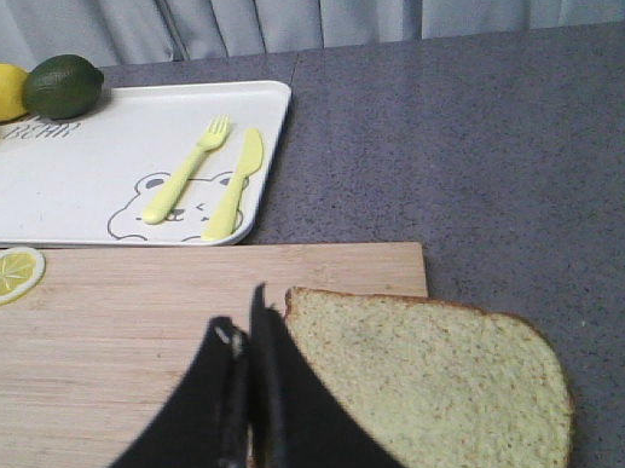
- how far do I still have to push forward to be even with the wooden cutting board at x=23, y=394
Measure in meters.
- 0.190 m
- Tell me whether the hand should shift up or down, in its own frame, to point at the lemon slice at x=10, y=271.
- down
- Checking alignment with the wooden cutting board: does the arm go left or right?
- left
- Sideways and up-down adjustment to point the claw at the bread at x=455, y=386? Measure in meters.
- 0.102 m to the right, 0.117 m down
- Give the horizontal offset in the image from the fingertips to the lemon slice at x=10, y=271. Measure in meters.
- 0.170 m to the left
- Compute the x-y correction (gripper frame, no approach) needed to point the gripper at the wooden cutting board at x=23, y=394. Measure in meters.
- 0.129 m to the left, 0.161 m down
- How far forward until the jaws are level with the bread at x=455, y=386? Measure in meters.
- 0.142 m
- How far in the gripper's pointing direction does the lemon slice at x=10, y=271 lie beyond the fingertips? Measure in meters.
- 0.293 m
